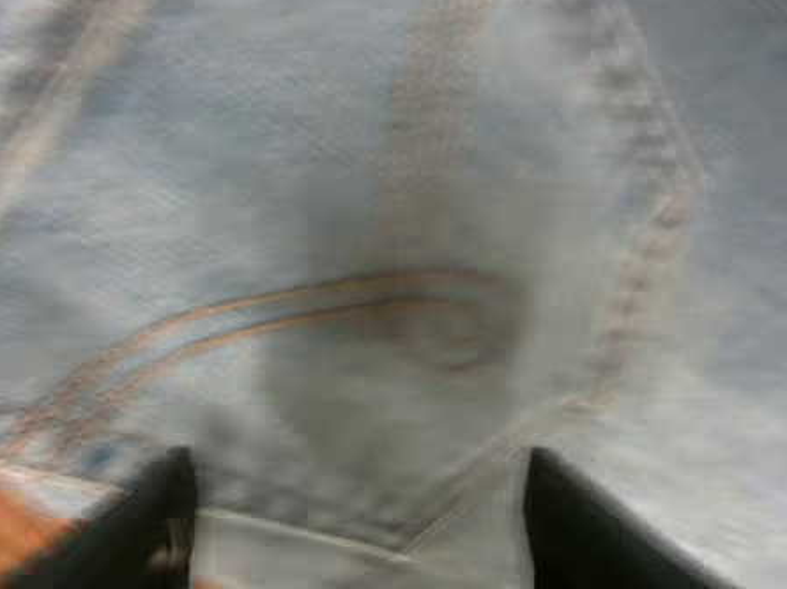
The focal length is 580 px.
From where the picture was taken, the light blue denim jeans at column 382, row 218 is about 13.1 centimeters away.
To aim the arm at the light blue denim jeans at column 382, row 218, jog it 0.5 centimeters right and 2.6 centimeters up.
